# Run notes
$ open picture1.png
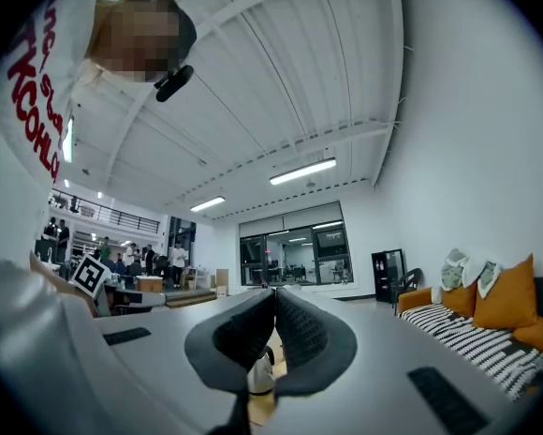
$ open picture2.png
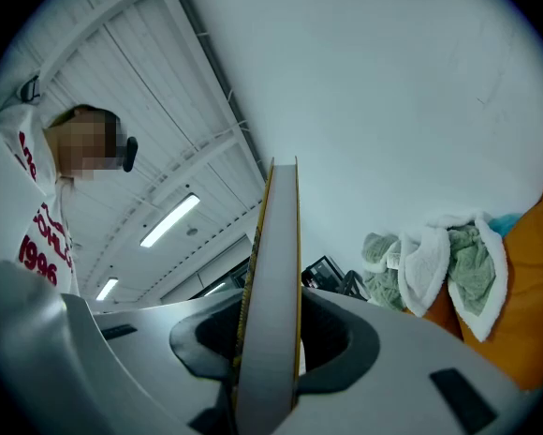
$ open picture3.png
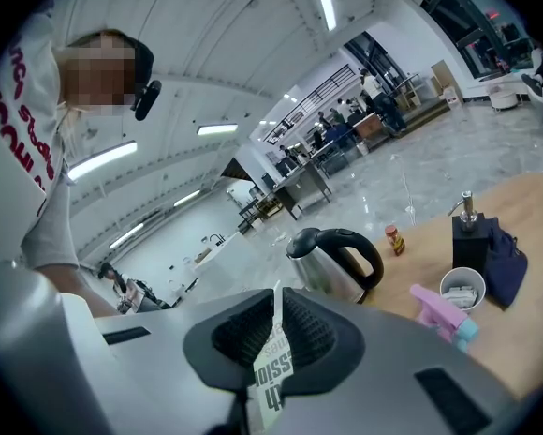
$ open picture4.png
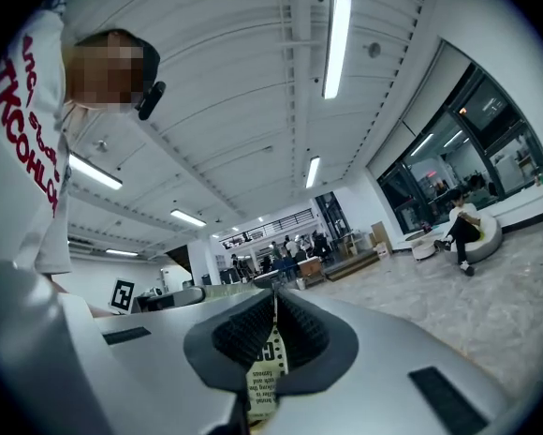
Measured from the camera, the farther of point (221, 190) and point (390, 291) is point (221, 190).
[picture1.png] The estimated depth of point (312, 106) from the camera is 4.8ft.
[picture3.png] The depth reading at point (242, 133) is 14.1ft.
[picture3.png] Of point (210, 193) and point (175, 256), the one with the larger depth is point (210, 193).
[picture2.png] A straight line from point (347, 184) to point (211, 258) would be 11.2ft long.
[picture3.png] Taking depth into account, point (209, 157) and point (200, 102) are 7.4ft apart.
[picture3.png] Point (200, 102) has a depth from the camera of 6.7ft.
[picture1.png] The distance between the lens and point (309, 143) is 6.5ft.
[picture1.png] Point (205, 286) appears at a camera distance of 15.2ft.
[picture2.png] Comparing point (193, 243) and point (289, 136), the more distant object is point (193, 243).
